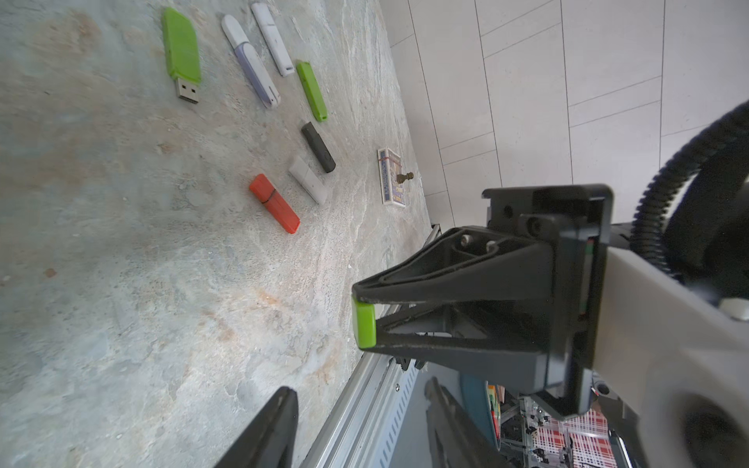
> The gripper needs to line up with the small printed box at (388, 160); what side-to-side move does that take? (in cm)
Around 3.9 cm right.
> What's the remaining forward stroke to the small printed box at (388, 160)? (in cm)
The small printed box at (388, 160) is 36.6 cm ahead.
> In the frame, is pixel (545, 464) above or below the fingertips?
In the frame, pixel (545, 464) is below the fingertips.
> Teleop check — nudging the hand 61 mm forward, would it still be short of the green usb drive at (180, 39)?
Yes.
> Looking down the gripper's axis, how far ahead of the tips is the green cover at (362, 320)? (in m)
It's 0.031 m.
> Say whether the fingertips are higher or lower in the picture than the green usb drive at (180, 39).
In the picture, the fingertips appear lower than the green usb drive at (180, 39).
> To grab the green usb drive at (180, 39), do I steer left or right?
That's left.
